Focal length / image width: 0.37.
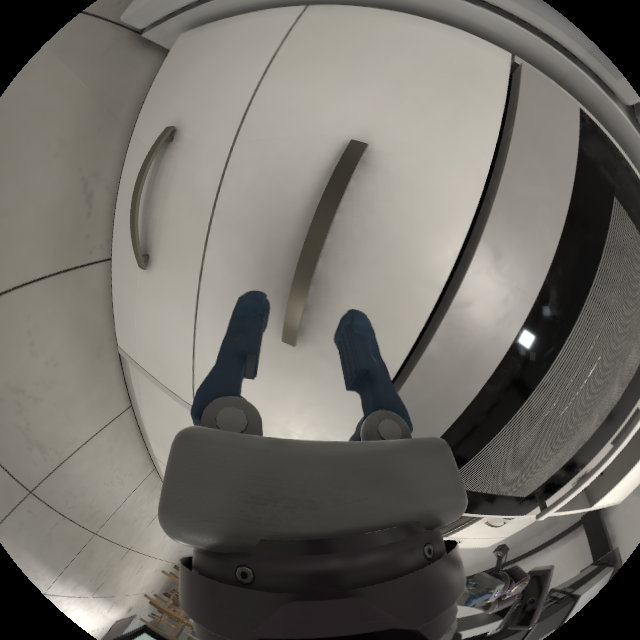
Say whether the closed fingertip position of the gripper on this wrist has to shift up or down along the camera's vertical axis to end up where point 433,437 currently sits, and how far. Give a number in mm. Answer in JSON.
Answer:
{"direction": "down", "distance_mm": 34}

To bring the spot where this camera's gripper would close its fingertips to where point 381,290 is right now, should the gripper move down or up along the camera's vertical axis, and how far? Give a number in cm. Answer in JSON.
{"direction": "up", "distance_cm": 2.4}

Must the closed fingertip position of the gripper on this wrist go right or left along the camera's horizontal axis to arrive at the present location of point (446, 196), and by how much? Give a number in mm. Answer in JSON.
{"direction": "right", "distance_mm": 110}

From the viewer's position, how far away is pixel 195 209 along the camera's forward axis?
0.691ft

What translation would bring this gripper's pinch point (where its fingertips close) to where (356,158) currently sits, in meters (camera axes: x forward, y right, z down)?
(0.021, 0.036, -0.119)

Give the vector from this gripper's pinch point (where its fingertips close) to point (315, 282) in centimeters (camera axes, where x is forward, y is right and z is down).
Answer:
(8.2, 0.5, -3.3)

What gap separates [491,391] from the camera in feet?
0.612

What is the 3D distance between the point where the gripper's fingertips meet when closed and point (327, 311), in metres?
0.090

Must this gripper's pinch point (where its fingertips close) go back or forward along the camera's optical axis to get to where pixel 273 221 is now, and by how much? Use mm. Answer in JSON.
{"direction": "forward", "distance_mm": 73}

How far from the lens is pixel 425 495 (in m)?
0.039

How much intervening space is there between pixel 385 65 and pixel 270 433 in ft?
1.454

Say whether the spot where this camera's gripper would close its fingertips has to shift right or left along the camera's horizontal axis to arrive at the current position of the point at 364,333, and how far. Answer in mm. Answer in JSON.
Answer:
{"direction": "right", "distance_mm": 30}

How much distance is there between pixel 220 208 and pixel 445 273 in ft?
0.717

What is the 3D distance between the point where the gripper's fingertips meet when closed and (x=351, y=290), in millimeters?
88

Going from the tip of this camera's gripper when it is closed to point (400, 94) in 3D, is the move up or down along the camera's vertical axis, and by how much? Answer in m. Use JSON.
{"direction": "up", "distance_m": 0.192}

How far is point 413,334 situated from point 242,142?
0.245 metres

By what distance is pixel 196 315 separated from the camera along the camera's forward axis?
261 mm

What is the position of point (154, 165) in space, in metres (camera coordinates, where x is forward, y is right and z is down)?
(0.204, -0.214, -0.200)

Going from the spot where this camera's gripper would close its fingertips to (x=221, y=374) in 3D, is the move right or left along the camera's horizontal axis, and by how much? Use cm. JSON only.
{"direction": "left", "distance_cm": 2.4}

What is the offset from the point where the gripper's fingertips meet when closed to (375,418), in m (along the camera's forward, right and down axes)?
(-0.050, 0.027, 0.034)
